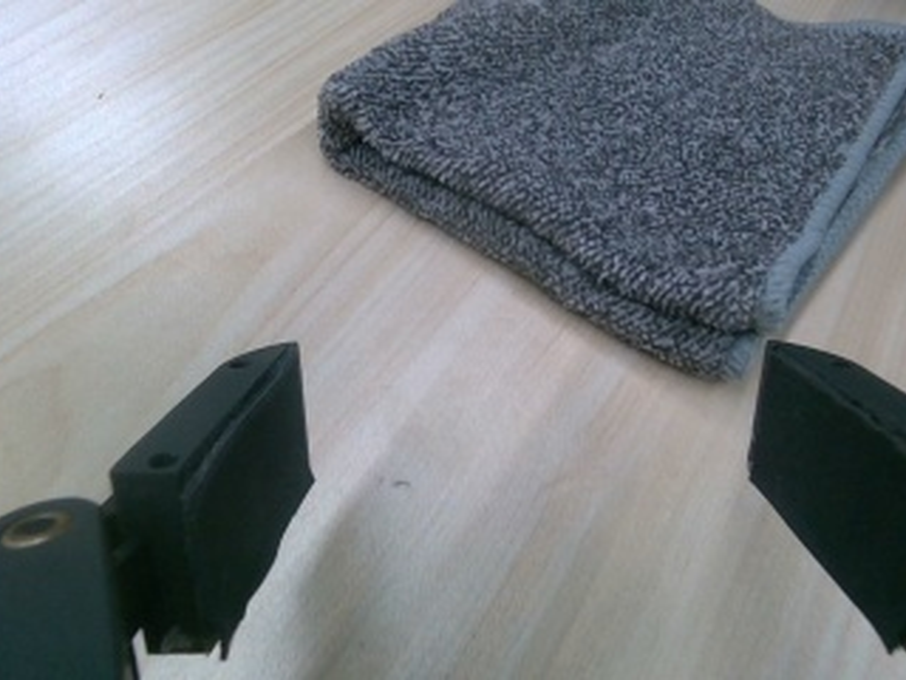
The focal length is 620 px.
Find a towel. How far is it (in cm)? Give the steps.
Position in the image: (652, 145)
Endpoints: (320, 145), (871, 204)
Apparent span = sqrt((871 - 320)^2 + (204 - 145)^2) = 554 px
True span: about 15.2 cm
Depth = focal length * true span / apparent span = 620 * 15.2 / 554 = 17.0 cm
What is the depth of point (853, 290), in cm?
16.5
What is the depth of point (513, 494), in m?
0.131
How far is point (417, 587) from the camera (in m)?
0.120
